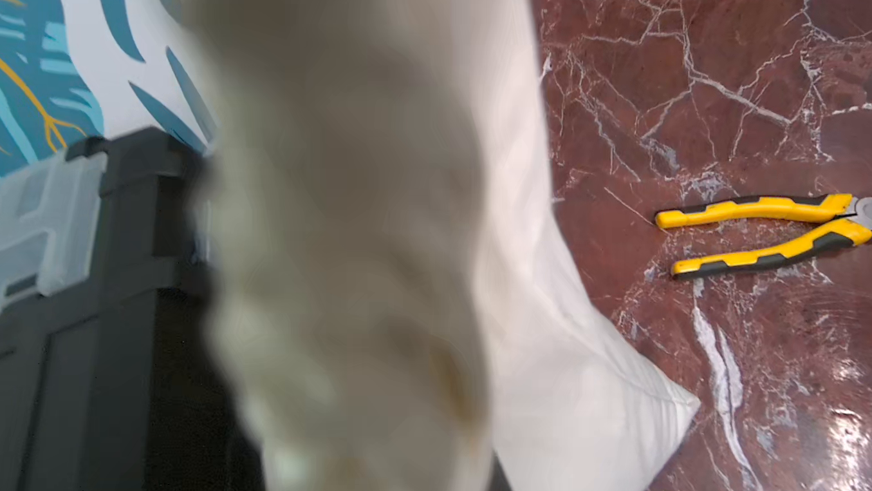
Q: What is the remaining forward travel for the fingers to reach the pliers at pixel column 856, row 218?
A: 19.0 centimeters.
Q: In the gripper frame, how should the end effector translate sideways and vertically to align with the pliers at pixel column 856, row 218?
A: Right 29.2 centimeters, then down 6.5 centimeters.
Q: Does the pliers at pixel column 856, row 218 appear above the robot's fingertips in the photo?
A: Yes.
